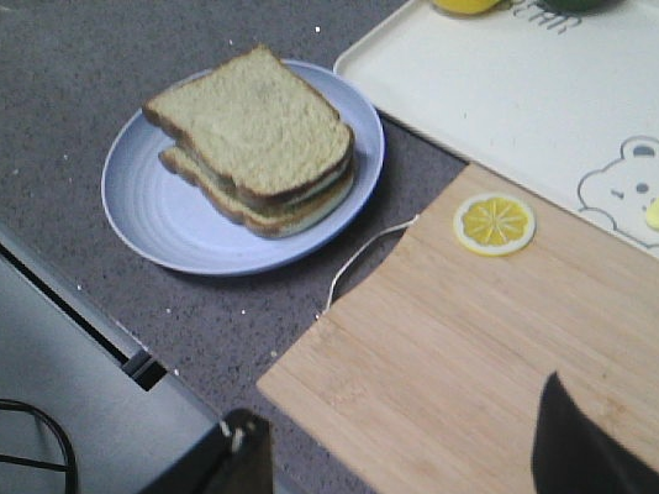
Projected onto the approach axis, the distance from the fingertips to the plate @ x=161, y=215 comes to 15 inches.
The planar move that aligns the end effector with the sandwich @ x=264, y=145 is 4 inches to the left and 0 inches up.
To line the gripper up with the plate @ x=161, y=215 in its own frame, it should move 7 inches to the left and 2 inches down.
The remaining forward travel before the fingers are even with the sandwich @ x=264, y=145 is 14 inches.
